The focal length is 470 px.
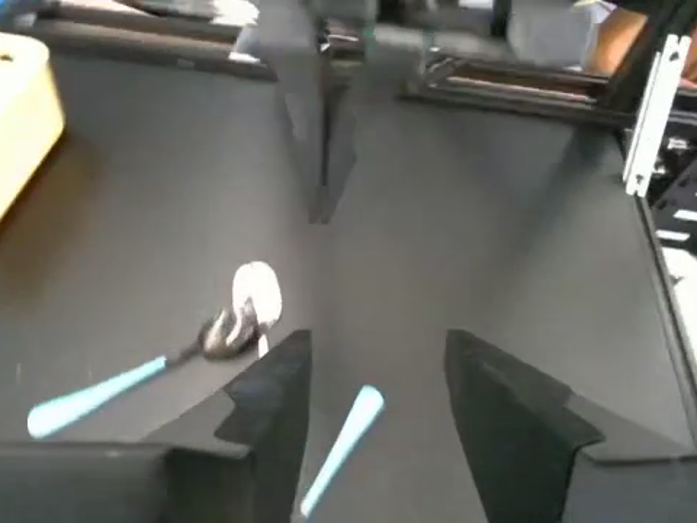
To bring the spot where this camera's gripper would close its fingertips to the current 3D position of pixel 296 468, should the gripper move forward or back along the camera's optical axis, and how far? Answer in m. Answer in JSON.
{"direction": "back", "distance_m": 0.025}

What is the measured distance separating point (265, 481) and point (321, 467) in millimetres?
275

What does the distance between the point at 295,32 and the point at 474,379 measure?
5.76 inches

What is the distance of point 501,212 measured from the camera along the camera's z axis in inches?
17.95

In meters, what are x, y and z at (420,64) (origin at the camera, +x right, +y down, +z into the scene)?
(0.027, -0.074, 0.178)

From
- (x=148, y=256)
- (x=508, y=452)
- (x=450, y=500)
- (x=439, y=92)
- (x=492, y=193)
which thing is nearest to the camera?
(x=508, y=452)

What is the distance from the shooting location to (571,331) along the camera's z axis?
1.276 ft

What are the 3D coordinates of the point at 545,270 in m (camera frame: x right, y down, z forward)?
(0.174, 0.008, 0.422)

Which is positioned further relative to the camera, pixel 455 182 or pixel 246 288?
pixel 455 182

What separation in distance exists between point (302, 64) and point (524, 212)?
1.106 feet

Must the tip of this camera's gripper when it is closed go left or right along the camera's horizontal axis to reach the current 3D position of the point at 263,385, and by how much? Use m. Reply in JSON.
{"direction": "left", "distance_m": 0.020}

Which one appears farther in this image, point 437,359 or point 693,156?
point 693,156

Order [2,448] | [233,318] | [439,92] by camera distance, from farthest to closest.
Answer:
[439,92]
[233,318]
[2,448]

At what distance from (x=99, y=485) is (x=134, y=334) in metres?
0.355

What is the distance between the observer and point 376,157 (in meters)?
0.485

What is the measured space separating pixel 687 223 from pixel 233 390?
2.430ft

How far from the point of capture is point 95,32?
1.816 ft

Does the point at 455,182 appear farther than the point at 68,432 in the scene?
Yes

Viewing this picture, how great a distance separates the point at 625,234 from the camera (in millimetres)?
453

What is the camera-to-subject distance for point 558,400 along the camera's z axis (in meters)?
0.072

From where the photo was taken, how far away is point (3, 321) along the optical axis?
352 mm

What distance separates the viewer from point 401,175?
0.473 metres

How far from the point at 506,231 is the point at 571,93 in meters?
0.230

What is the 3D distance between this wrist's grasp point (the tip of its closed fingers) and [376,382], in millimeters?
252

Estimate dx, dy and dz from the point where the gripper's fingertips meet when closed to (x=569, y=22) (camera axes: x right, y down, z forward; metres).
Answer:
(0.071, -0.104, 0.057)

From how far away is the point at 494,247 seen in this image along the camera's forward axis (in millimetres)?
432

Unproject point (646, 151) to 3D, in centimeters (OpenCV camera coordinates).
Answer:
(30.5, -11.2, 48.7)
